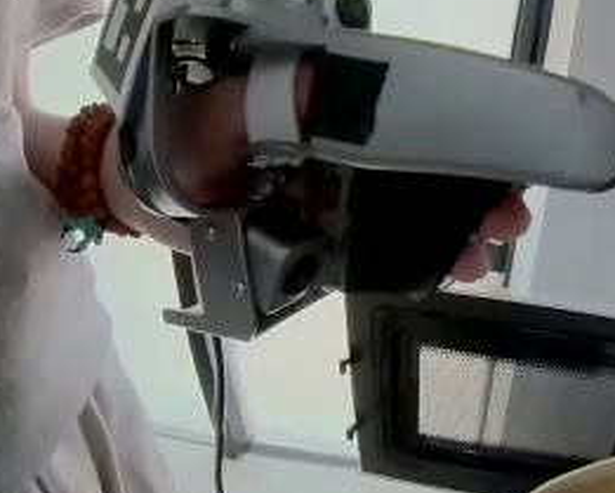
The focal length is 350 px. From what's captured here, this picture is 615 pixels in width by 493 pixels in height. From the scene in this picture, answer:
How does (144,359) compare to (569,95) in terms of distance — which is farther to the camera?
(144,359)

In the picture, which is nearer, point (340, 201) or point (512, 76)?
point (512, 76)

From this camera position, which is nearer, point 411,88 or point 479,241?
point 411,88

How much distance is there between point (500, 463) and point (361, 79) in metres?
0.369

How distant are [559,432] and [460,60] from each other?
34.0 cm

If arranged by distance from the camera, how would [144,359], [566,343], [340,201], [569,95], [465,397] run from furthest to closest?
[144,359]
[465,397]
[566,343]
[340,201]
[569,95]

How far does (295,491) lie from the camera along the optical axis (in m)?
1.077

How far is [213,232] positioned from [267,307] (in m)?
0.033

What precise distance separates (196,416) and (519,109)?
5.353ft

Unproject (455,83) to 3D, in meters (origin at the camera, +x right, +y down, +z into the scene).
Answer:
(0.028, -0.037, 0.075)

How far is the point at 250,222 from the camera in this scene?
0.135 metres

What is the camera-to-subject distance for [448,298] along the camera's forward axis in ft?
0.906

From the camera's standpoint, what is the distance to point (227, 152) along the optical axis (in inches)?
5.05

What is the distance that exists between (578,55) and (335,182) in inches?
22.24

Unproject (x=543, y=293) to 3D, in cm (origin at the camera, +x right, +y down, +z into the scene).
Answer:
(38.8, 6.0, 51.5)

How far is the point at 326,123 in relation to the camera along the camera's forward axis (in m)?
0.094

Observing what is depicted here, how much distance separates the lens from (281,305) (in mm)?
141

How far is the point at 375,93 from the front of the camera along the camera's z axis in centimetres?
8.4

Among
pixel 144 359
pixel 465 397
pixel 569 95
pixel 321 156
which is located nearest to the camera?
pixel 569 95

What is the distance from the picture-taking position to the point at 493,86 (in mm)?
71

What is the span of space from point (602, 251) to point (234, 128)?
0.597m

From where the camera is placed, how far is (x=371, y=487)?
1004 millimetres

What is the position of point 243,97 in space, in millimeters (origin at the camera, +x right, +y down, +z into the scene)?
(-20, -43, 115)
